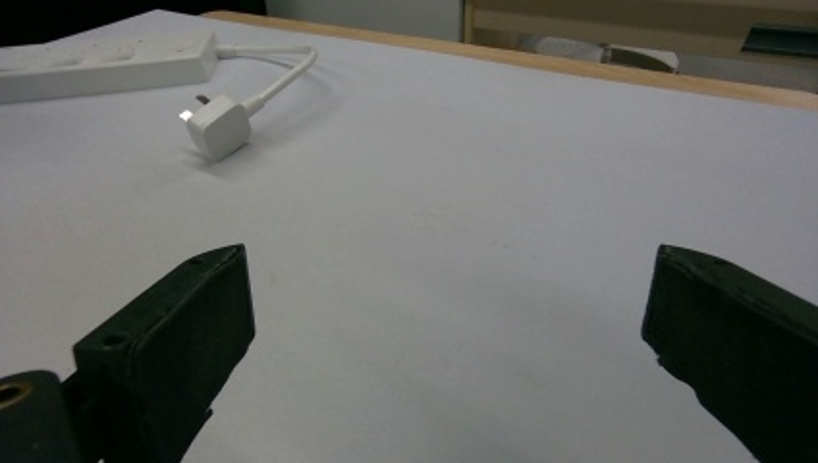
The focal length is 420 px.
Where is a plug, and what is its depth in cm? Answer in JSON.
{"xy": [217, 122], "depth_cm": 26.5}
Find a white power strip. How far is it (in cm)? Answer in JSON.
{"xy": [58, 70], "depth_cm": 36.9}
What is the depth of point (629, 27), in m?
1.188
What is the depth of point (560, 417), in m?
0.148
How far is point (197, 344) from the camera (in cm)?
7.1
